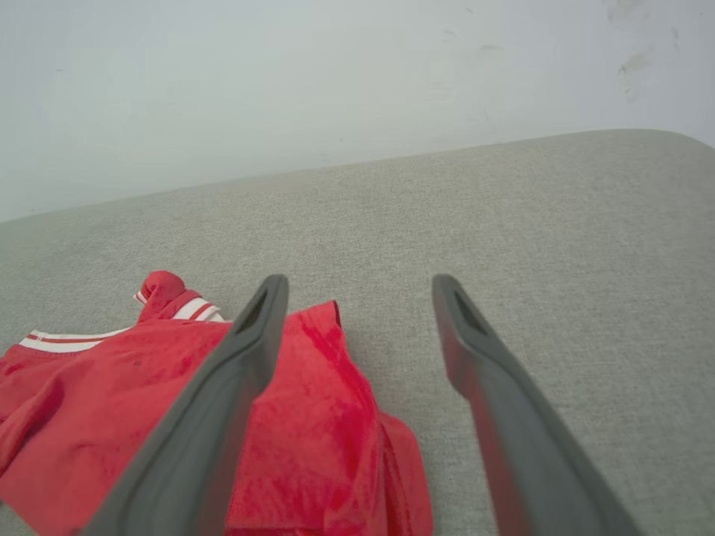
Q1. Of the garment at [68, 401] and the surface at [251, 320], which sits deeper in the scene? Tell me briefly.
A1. Looks like the garment at [68, 401].

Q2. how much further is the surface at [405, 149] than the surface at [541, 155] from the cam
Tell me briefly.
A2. Approximately 21.7 centimeters.

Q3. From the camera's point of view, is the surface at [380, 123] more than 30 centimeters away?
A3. yes

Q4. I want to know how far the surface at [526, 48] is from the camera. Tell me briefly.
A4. It's roughly 50.0 centimeters from the lens.

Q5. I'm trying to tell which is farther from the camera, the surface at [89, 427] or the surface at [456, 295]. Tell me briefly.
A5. I'd go with the surface at [89, 427].

